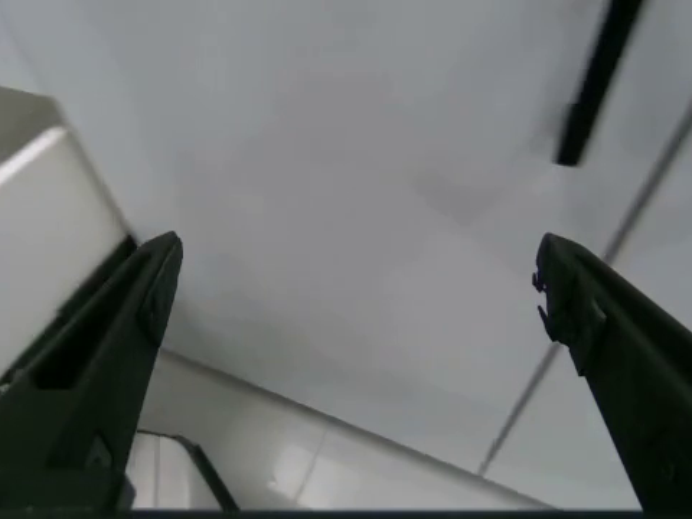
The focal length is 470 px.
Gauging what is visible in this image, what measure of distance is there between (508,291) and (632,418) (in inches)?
7.58

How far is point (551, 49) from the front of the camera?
0.543ft

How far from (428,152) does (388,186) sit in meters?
0.04

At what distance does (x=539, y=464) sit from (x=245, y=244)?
347mm

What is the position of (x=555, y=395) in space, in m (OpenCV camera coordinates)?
(0.151, 0.099, 0.344)

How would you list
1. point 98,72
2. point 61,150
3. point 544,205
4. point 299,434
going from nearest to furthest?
1. point 544,205
2. point 98,72
3. point 61,150
4. point 299,434

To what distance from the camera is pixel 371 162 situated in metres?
0.24

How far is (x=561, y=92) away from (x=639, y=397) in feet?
0.42

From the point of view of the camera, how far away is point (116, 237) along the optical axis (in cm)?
47.1

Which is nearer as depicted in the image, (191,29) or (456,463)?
(191,29)

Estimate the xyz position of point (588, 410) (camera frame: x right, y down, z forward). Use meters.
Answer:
(0.174, 0.109, 0.344)

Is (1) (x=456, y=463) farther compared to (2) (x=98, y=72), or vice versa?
(1) (x=456, y=463)

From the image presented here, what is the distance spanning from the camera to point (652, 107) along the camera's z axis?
0.17m

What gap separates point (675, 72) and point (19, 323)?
1.581ft

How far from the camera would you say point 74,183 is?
40.6 centimetres

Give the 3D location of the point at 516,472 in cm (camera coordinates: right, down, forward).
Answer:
(17.7, 22.2, 49.4)

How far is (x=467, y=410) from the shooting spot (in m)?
0.42

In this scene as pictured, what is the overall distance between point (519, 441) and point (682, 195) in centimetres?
29.7

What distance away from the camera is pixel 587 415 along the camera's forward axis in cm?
35.2

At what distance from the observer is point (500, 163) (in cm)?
20.9

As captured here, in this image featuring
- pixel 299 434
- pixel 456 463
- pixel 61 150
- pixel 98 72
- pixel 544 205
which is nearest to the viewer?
pixel 544 205

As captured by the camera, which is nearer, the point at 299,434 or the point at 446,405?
the point at 446,405

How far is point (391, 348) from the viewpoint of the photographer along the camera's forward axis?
38.7 cm
